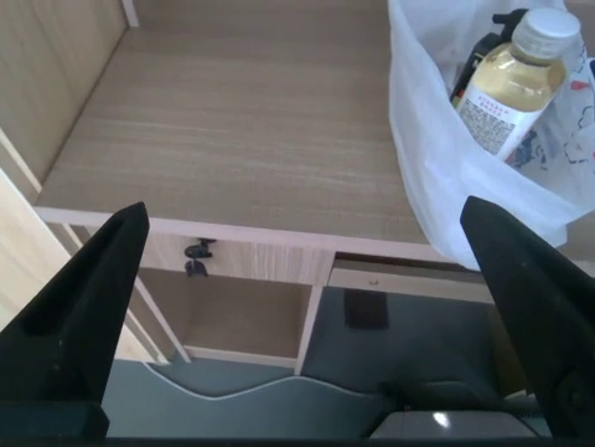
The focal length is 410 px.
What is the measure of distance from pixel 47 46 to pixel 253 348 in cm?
71.3

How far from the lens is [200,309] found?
95.1 cm

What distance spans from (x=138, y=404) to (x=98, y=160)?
0.74 metres

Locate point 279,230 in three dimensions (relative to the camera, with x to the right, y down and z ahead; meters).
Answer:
(-0.019, 0.007, 0.400)

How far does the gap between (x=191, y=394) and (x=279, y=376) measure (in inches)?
8.67

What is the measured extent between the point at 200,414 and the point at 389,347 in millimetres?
506

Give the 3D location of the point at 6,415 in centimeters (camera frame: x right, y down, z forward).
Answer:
(-4.7, 3.1, 6.1)

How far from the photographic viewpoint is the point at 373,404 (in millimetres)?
990

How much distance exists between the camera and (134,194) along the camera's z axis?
0.41 metres

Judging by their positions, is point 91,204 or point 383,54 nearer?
point 91,204

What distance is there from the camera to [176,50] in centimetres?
55.3

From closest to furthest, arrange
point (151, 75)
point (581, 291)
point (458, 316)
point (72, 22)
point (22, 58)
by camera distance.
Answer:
1. point (581, 291)
2. point (22, 58)
3. point (72, 22)
4. point (151, 75)
5. point (458, 316)

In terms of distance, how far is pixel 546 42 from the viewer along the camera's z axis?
0.31 m

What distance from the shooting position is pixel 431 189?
36.9 centimetres

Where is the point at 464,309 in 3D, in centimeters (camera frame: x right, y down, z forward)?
(45.8, 24.0, 116.2)

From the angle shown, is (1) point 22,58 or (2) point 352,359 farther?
(2) point 352,359

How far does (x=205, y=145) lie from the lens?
458mm

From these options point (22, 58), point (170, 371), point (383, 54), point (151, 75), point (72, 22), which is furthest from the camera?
point (170, 371)

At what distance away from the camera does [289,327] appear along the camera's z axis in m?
0.95

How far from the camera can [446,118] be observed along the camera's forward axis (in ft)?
1.14

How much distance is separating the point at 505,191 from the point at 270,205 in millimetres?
208

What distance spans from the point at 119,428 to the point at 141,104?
2.608 feet

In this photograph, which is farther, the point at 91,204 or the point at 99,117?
the point at 99,117
